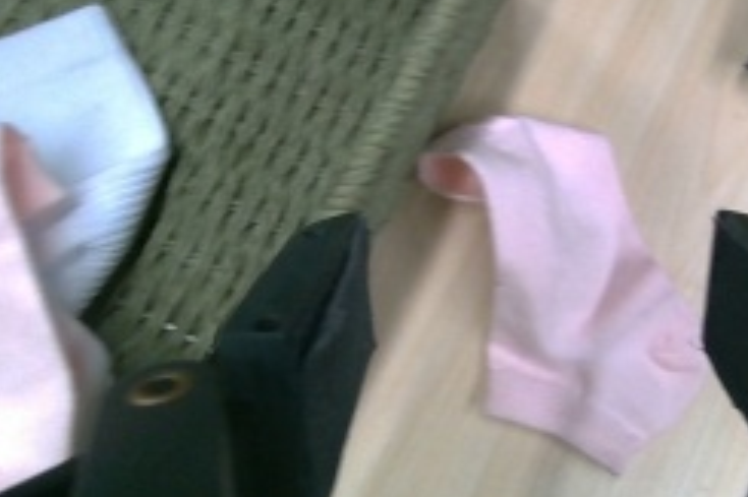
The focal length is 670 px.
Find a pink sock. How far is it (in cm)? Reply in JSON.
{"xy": [578, 297], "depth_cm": 27.5}
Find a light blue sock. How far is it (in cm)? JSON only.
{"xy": [59, 129], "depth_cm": 23.6}
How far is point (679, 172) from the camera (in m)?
0.292
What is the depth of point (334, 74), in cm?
26.3
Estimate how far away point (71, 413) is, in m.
0.189
